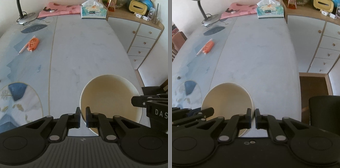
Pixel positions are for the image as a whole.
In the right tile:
- From where this photo was taken, how far away is the bowl at column 227, row 99 in cm? No need to be exact.
- 19 centimetres
- Check the photo: how much farther is the spot at column 239, row 43 than the spot at column 202, row 111 in cm? No need to be exact.
- 26 centimetres
- For the spot at column 207, row 89 and the spot at column 269, row 34, which is farther from the camera?
- the spot at column 269, row 34
- nearer the camera? the spot at column 276, row 124 or the spot at column 320, row 75
- the spot at column 276, row 124
- Report the point-to-point distance between the spot at column 269, row 34 and the bowl at column 227, row 99. [cm] No need to be exact.
- 37 centimetres
